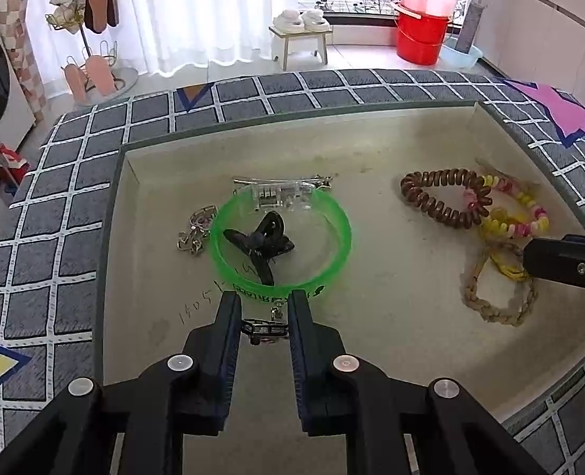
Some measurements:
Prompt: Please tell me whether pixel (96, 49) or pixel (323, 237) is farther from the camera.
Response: pixel (96, 49)

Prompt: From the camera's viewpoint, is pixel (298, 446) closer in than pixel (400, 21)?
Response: yes

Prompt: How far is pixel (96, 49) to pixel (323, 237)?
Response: approximately 1788 millimetres

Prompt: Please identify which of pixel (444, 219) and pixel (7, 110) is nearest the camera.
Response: pixel (444, 219)

